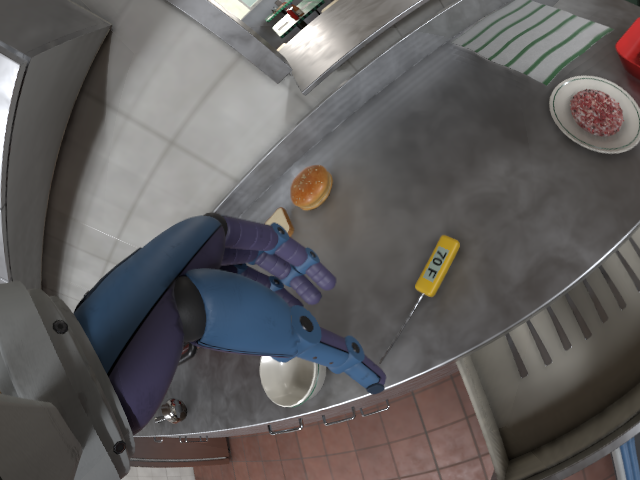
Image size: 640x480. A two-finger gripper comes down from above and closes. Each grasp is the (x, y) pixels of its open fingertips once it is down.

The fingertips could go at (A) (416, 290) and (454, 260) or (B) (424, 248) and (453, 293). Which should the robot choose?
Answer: B

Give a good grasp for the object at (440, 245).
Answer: [[415, 267], [454, 287]]

